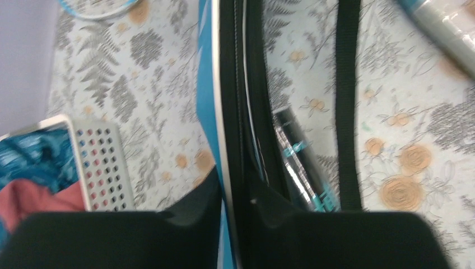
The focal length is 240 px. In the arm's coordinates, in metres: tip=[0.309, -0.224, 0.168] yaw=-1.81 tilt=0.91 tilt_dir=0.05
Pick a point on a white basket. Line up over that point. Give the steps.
White basket: at (101, 166)
Spot straight below the gripper: (281, 150)
Gap right in the picture ≈ -0.255 m
Gap up in the picture ≈ -0.027 m
Picture right, in the arm's axes = (cos(yaw), sin(yaw)) = (cos(-1.81), sin(-1.81)) = (-0.237, -0.972)
Picture up, in the arm's axes = (-sin(yaw), cos(yaw)) = (0.972, -0.237)
Move = gap right × picture right + gap up × picture up = -0.255 × (-0.237, -0.972) + (-0.027) × (0.972, -0.237) = (0.034, 0.254) m
New position = tip + move = (0.309, -0.224) + (0.034, 0.254) = (0.343, 0.030) m
Distance to move = √(0.034² + 0.254²) = 0.256 m
Lined up to begin with (within 0.02 m)? 0.256 ≥ 0.02, so no
